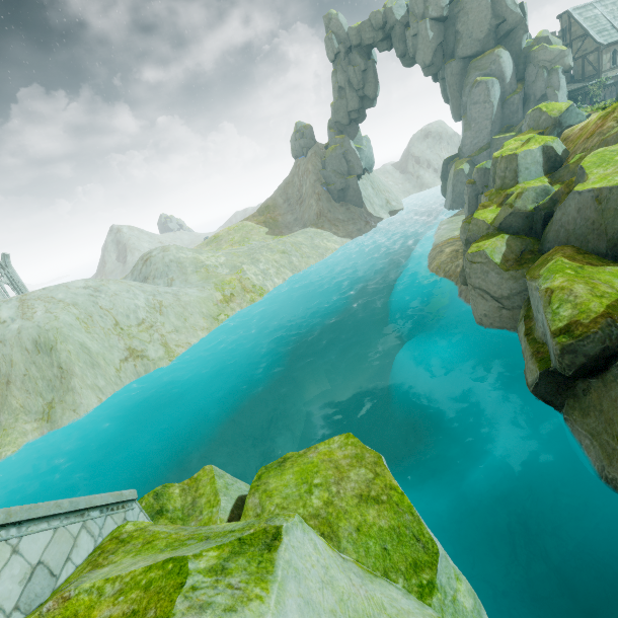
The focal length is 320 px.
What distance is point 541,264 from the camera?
511 inches

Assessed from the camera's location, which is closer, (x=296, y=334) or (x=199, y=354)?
(x=199, y=354)

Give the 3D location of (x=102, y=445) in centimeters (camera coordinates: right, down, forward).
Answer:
(-1422, 939, 2224)

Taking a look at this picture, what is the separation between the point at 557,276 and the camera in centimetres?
1061

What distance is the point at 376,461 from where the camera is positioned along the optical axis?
21.6ft

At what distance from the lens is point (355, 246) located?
156ft

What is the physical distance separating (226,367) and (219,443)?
21.7 ft

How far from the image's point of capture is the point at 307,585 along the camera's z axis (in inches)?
149

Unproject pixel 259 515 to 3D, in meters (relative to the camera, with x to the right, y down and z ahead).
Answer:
(-0.88, 3.70, 5.79)

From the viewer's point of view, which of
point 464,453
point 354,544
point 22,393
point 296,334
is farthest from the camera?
point 296,334

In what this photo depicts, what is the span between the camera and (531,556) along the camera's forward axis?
9.85 m

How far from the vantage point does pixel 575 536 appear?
9570mm

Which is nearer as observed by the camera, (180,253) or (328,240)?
(180,253)

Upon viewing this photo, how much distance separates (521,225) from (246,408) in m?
21.9

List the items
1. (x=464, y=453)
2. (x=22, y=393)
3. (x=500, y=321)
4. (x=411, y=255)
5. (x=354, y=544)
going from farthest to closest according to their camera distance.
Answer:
(x=411, y=255), (x=22, y=393), (x=500, y=321), (x=464, y=453), (x=354, y=544)

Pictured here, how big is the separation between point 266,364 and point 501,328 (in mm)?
18774

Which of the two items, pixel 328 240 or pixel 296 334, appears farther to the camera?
pixel 328 240

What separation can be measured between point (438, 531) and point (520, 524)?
2.58 metres

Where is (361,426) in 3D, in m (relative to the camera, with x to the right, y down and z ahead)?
(3.63, 8.18, 22.64)

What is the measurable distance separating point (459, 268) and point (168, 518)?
2297 centimetres

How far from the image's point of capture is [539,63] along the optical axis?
38989 mm

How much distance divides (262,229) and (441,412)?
42.8 m

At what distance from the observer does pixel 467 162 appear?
42.8 m
